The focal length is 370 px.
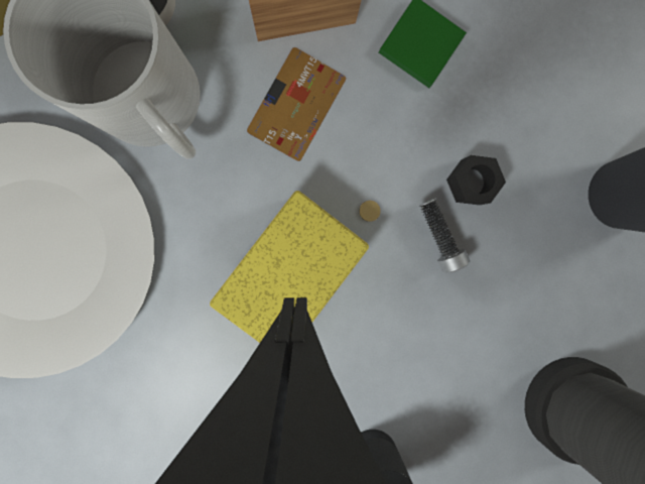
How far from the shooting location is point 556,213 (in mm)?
340

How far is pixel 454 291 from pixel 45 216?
14.06 inches

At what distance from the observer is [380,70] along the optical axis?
329mm

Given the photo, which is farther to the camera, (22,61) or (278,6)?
(278,6)

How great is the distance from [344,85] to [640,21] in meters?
0.28

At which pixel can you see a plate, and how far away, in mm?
(66, 250), 313 mm

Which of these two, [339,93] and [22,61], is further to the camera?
[339,93]

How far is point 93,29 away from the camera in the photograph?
0.28 m

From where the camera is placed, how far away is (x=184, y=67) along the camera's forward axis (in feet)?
0.92

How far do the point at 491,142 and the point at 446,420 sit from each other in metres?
0.25

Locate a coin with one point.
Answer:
[369, 211]

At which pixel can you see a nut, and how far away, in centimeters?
[487, 173], 32.6 centimeters

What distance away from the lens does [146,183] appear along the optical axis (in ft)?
1.05

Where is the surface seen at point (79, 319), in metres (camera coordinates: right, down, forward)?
(-0.203, 0.064, 0.310)

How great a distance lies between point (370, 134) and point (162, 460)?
13.29 inches

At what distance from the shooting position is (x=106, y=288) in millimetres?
311

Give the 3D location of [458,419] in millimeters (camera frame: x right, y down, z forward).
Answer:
(123, 161, 337)

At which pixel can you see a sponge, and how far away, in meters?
(289, 266), 0.287 meters

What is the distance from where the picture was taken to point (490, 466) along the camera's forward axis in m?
0.34

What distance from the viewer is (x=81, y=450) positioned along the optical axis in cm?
32.0

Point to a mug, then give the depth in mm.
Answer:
(106,66), 313 mm

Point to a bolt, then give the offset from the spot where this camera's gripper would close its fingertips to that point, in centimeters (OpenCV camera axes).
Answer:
[443, 239], offset (11.5, -3.6, 14.6)

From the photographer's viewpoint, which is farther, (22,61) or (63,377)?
(63,377)
